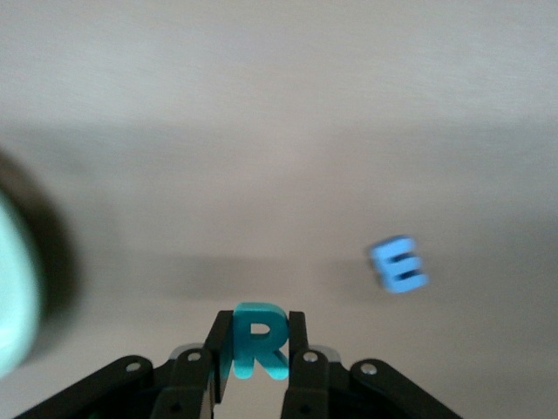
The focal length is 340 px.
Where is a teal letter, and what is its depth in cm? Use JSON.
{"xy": [254, 343], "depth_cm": 14.6}
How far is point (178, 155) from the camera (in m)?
0.216
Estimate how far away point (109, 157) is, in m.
0.219
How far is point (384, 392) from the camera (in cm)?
9.8
